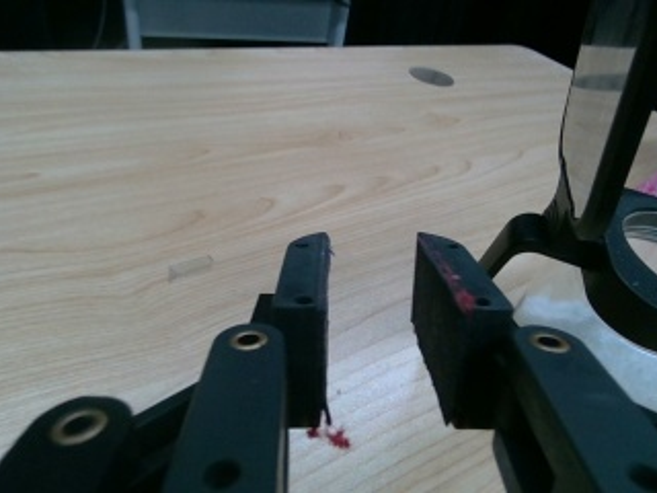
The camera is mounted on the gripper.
does the surface at (528, 107) sit closer to the lens than the surface at (68, 274) does
Yes or no? Answer: no
Please determine whether the surface at (249, 109) is closer to the camera than the surface at (48, 360). Yes or no? Answer: no
Give me the depth of the surface at (101, 249). (Unit: m) Roughly is fine. Answer: 0.21 m
Is the surface at (130, 38) in front of the surface at (458, 206), as seen from the camera? Yes or no? Answer: no
Quick check: how far is the surface at (68, 274) from the surface at (48, 360)? (Unit: m) Roughly is fine. Answer: 0.05 m
